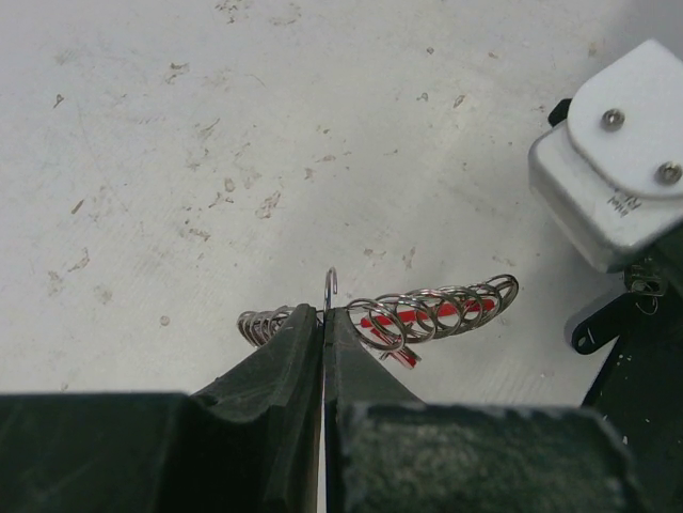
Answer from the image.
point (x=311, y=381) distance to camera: 10.5 cm.
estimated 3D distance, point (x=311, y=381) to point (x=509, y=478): 7.8 cm.
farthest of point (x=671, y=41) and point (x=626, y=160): Point (x=671, y=41).
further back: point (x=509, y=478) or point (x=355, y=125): Point (x=355, y=125).
